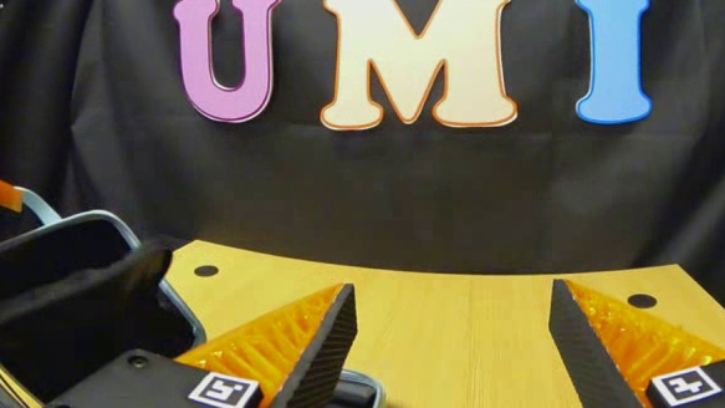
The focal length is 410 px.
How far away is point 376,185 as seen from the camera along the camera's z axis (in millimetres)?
806

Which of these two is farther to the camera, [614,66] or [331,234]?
[331,234]

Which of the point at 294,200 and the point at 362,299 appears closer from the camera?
the point at 362,299

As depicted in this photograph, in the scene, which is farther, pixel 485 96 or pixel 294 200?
pixel 294 200

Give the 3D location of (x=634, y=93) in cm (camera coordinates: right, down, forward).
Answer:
(53.7, -22.9, 62.3)

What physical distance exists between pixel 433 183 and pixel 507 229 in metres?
0.192

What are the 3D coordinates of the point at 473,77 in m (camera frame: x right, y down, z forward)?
(0.207, -0.269, 0.694)

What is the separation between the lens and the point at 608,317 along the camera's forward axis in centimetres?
11.0

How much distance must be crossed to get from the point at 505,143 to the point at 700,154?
0.457 metres

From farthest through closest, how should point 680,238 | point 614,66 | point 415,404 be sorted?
point 680,238 → point 614,66 → point 415,404

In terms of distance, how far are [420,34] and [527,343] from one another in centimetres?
65.7

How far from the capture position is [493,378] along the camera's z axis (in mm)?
496

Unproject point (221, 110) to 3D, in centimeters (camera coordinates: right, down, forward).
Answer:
(-31.6, -21.3, 81.3)

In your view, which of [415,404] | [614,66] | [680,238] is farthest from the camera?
[680,238]

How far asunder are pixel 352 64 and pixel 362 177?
0.256m

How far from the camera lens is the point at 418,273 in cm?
83.0

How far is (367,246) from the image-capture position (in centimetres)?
86.1

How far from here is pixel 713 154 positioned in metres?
0.616

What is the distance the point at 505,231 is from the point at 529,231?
0.050m

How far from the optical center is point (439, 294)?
73.8 cm

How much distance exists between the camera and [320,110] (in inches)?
30.36

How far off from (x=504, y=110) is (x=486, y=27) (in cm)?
18.7

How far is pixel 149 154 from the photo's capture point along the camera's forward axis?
909 mm
